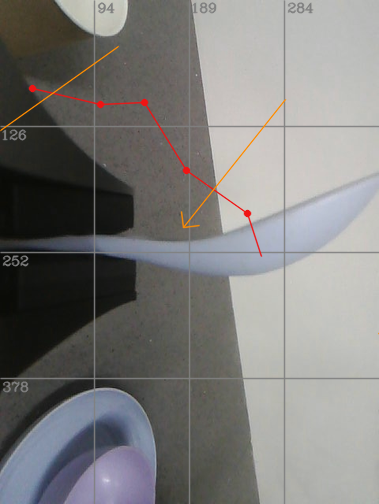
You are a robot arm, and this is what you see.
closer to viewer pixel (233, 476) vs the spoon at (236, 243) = The spoon at (236, 243).
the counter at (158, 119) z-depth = 22.1 inches.
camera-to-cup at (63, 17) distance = 10.0 inches.
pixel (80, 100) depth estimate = 17.0 inches.
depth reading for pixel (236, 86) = 25.8 inches.
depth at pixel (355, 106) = 22.7 inches.
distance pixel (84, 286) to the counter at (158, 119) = 20.0 inches.
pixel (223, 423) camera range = 27.0 inches.
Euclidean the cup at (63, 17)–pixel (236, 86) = 17.4 inches.
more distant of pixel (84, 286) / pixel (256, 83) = Pixel (256, 83).
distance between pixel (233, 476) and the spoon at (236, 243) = 29.4 inches.
